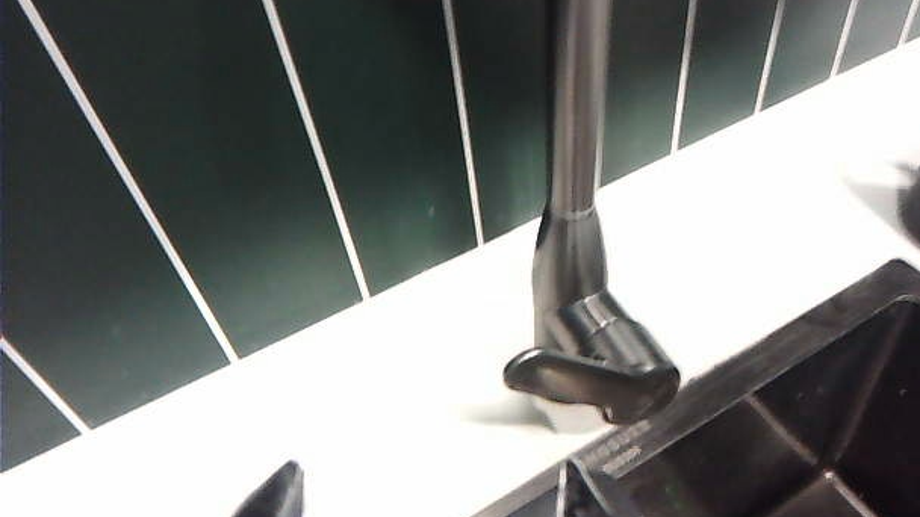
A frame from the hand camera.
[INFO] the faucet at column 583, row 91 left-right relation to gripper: Right
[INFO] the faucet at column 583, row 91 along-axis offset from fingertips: 0.20 m
